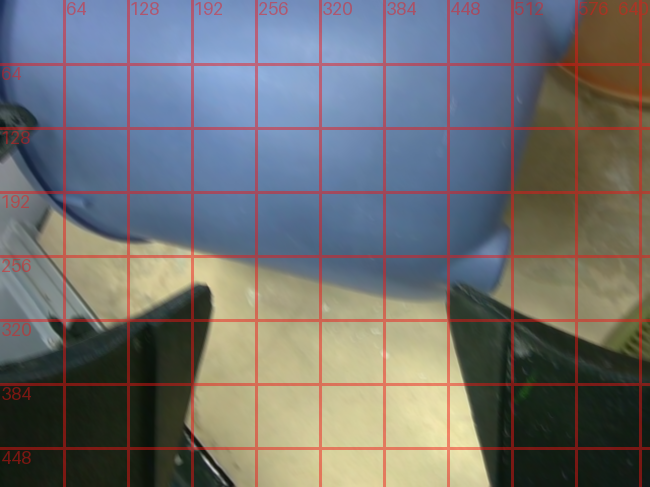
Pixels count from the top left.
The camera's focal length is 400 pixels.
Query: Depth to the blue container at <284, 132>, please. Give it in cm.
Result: 16.1 cm
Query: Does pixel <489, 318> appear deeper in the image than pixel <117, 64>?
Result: no
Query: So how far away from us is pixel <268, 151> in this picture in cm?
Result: 16.6 cm
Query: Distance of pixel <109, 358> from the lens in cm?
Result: 8.2 cm
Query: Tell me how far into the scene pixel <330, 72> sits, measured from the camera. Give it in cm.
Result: 15.1 cm
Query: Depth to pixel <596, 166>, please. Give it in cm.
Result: 30.2 cm
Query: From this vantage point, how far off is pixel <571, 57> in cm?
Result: 29.3 cm
